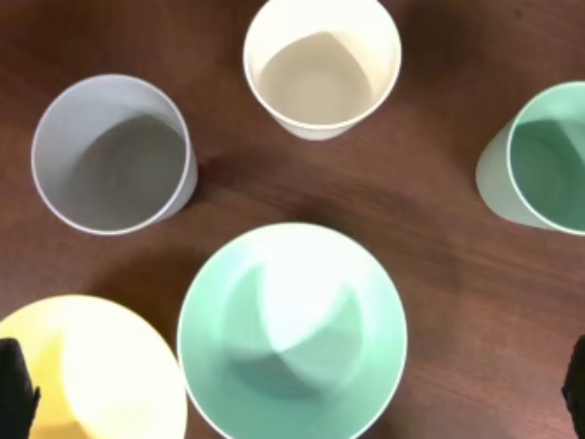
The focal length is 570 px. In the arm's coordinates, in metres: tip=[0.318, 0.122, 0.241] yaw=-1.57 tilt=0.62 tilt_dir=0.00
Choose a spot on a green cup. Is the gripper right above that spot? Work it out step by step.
Green cup: at (294, 330)
Spot straight below the gripper: (301, 292)
Gap right in the picture ~ -0.004 m
Gap up in the picture ~ -0.023 m
Picture right, in the arm's axes = (cos(yaw), sin(yaw)) = (cos(-1.57), sin(-1.57)) = (0.001, -1.000)
Picture up, in the arm's axes = (-sin(yaw), cos(yaw)) = (1.000, 0.001)
Move = gap right * picture right + gap up * picture up = -0.004 * (0.001, -1.000) + (-0.023) * (1.000, 0.001) = (-0.023, 0.004) m
Goal = tip + move = (0.318, 0.122) + (-0.023, 0.004) = (0.295, 0.126) m
Length of the move = sqrt((-0.023)**2 + 0.004**2) = 0.023 m
Lined up (within 0.02 m)? 0.023 >= 0.02, so no
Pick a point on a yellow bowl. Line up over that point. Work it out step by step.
Yellow bowl: at (101, 360)
Spot straight below the gripper: (301, 292)
Gap right in the picture ~ -0.119 m
Gap up in the picture ~ -0.042 m
Picture right, in the arm's axes = (cos(yaw), sin(yaw)) = (cos(-1.57), sin(-1.57)) = (0.001, -1.000)
Picture up, in the arm's axes = (-sin(yaw), cos(yaw)) = (1.000, 0.001)
Move = gap right * picture right + gap up * picture up = -0.119 * (0.001, -1.000) + (-0.042) * (1.000, 0.001) = (-0.042, 0.119) m
Goal = tip + move = (0.318, 0.122) + (-0.042, 0.119) = (0.276, 0.241) m
Length of the move = sqrt((-0.042)**2 + 0.119**2) = 0.126 m
Lined up before the move (within 0.02 m)? 0.126 >= 0.02, so no
